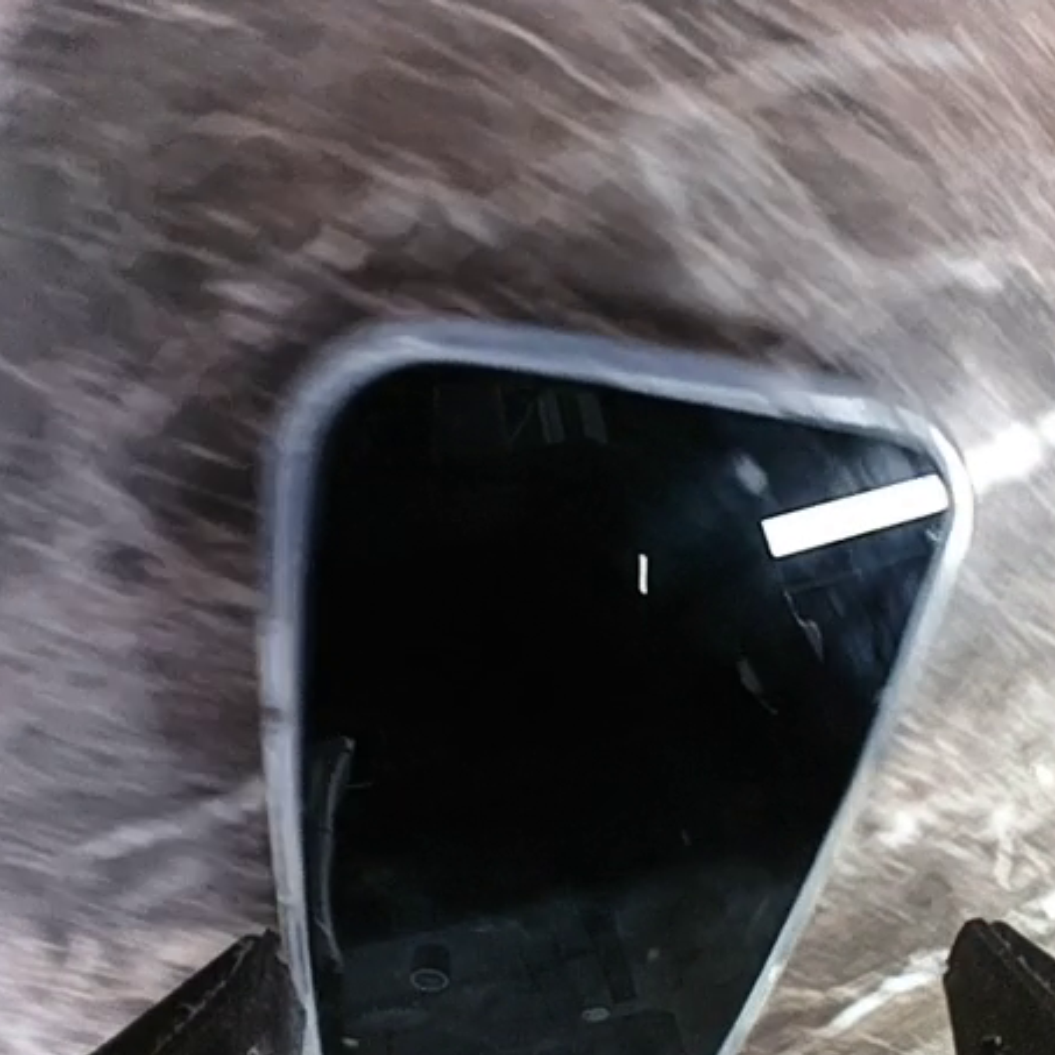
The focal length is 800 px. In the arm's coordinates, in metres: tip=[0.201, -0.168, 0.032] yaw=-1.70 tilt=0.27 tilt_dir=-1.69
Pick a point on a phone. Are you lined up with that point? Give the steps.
Phone: pixel (583, 746)
Where the gripper would land: (596, 899)
Offset right in the image ≈ -0.001 m
Offset up in the image ≈ 0.027 m
Image right, in the arm's axes = (cos(yaw), sin(yaw)) = (cos(-1.70), sin(-1.70)) = (-0.129, -0.992)
Image up, in the arm's axes = (-sin(yaw), cos(yaw)) = (0.992, -0.129)
Move = offset right × image right + offset up × image up = -0.001 × (-0.129, -0.992) + 0.027 × (0.992, -0.129) = (0.027, -0.002) m
Goal = tip + move = (0.201, -0.168) + (0.027, -0.002) = (0.228, -0.170) m
Distance to move = √(0.027² + (-0.002)²) = 0.027 m
Lined up (within 0.02 m)? 0.027 ≥ 0.02, so no
